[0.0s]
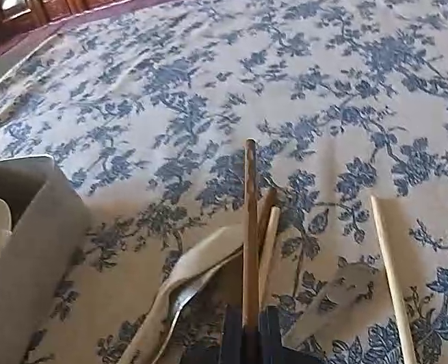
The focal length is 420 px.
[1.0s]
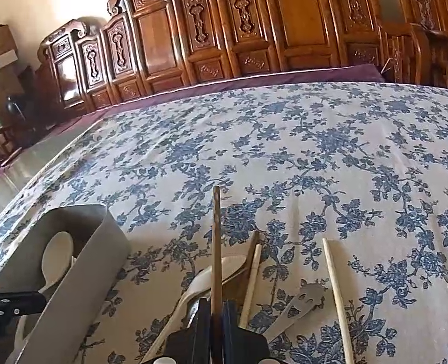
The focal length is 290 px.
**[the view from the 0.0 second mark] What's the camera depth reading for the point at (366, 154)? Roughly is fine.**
11 inches.

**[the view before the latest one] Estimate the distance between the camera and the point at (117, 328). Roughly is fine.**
9 inches.

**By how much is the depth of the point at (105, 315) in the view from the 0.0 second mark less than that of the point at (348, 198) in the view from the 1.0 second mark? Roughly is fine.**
2 inches.

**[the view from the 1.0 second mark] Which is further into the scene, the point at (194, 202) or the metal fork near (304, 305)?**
The point at (194, 202).

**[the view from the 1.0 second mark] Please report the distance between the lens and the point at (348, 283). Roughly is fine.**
8 inches.

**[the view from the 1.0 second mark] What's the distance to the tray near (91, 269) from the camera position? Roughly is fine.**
9 inches.

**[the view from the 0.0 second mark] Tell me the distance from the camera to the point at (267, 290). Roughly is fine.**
8 inches.

